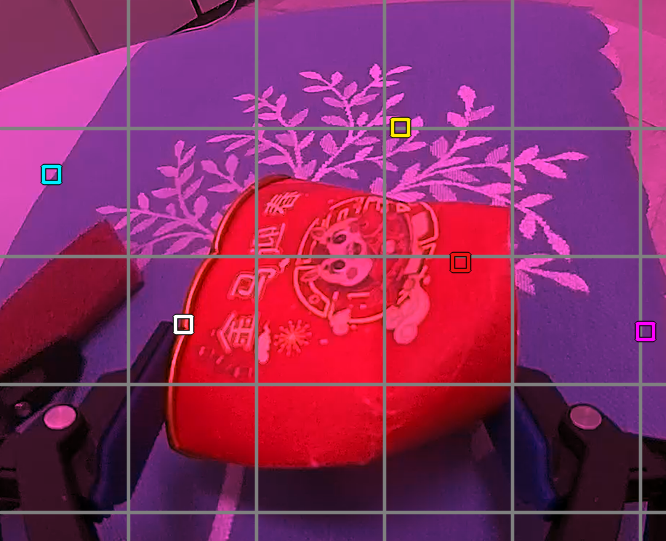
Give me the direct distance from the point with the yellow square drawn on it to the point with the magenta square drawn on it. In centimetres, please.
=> 12.7cm.
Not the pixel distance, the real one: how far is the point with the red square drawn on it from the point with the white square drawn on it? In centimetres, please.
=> 6.8cm.
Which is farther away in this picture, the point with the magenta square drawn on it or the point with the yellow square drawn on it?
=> The point with the yellow square drawn on it.
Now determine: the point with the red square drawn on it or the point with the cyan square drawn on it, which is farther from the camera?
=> The point with the cyan square drawn on it.
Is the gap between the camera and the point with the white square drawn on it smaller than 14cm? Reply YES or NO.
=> YES.
